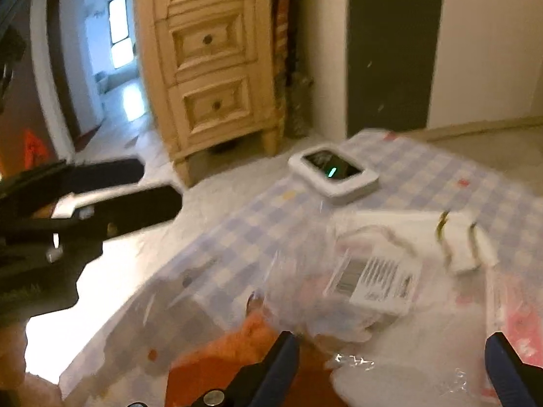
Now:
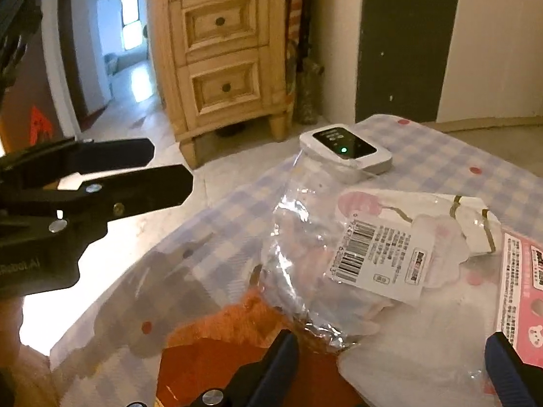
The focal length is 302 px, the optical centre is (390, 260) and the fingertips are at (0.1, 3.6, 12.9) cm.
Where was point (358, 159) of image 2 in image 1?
[346, 180]
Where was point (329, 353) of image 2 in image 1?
[324, 370]
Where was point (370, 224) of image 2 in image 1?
[361, 255]
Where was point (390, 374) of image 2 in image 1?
[383, 385]
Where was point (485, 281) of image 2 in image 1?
[472, 296]
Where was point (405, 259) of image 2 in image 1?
[395, 281]
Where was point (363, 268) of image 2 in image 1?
[356, 290]
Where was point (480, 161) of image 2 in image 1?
[467, 174]
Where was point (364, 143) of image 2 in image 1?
[352, 163]
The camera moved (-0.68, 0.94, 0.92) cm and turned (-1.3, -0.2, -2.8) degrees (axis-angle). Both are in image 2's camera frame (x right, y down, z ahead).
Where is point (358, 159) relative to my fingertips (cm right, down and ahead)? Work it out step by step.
In image 1: (346, 180)
Lens distortion: too large to triangulate
Estimated depth ≈ 25.4 cm
Right of the camera ≈ -2.9 cm
Down from the camera ≈ -8.9 cm
Offset = (right, down, depth) - fingertips = (-2.9, -8.9, 25.4) - (0.1, 3.6, 12.9) = (-3.0, -12.5, 12.5) cm
Is that point where the fingertips would close? no
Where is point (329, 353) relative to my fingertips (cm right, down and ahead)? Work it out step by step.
In image 1: (324, 370)
Lens distortion: too large to triangulate
Estimated depth ≈ 11.5 cm
Right of the camera ≈ -2.4 cm
Down from the camera ≈ 3.7 cm
Offset = (right, down, depth) - fingertips = (-2.4, 3.7, 11.5) - (0.1, 3.6, 12.9) = (-2.5, 0.1, -1.4) cm
Is that point where the fingertips would close? maybe
